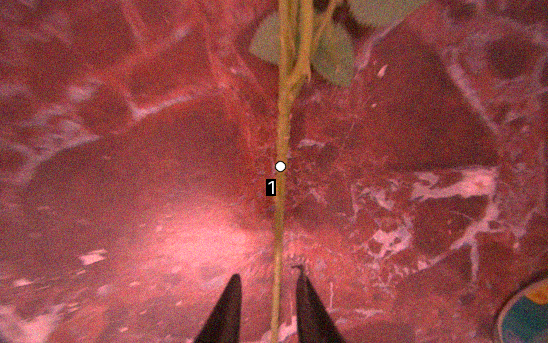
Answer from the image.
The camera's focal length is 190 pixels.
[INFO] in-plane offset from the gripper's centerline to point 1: right by 6 mm; up by 43 mm
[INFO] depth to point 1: 105 mm
